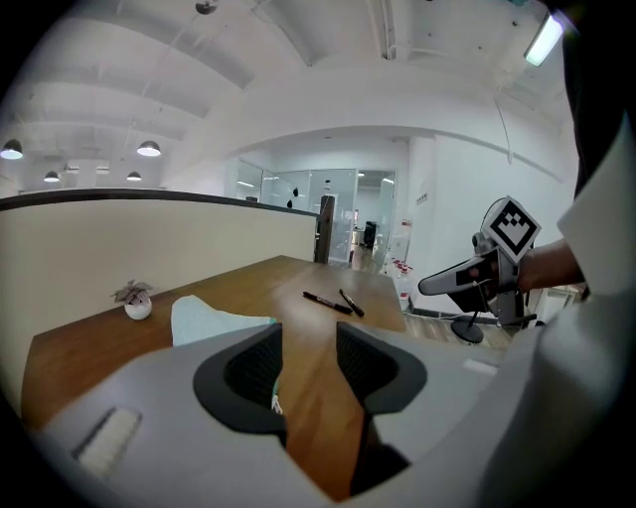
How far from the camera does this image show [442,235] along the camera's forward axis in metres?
1.277

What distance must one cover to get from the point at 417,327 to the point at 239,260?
1.752 m

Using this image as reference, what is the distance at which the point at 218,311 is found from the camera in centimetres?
27.2

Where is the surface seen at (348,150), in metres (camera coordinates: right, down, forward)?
(0.818, -2.510, 3.256)

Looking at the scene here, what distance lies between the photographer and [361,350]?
7.5 centimetres

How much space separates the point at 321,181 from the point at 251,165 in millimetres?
1899

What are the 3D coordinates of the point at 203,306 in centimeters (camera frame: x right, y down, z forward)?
(-19.9, 9.8, 22.1)

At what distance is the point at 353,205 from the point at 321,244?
7.486 ft

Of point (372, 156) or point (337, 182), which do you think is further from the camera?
point (337, 182)

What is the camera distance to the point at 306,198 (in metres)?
4.002

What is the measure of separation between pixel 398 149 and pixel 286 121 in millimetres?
2639

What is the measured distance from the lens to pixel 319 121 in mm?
1660

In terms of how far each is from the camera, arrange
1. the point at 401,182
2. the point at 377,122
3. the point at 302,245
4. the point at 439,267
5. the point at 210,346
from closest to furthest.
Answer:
the point at 210,346, the point at 302,245, the point at 439,267, the point at 377,122, the point at 401,182

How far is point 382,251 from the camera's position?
3738 mm

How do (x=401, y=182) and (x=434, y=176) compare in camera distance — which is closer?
(x=434, y=176)

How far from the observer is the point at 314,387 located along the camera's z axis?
16.5 cm

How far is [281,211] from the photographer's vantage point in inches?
31.85

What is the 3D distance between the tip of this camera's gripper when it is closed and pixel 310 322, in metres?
0.224

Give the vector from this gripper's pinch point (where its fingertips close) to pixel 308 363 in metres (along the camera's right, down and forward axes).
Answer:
(-0.019, 0.126, 0.096)

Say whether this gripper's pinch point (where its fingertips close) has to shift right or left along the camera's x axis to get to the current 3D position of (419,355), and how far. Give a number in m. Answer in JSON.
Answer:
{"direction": "right", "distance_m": 0.038}

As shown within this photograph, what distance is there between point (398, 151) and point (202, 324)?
4214 mm

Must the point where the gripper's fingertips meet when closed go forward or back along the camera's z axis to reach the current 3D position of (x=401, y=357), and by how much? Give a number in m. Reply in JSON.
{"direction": "back", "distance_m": 0.058}

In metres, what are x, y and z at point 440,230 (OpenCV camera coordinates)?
(1.316, -0.218, 1.299)

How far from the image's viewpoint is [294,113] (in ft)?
5.748

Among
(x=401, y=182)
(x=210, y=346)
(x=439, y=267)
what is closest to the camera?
(x=210, y=346)

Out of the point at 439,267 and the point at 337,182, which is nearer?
the point at 439,267

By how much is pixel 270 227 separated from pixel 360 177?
149.88 inches
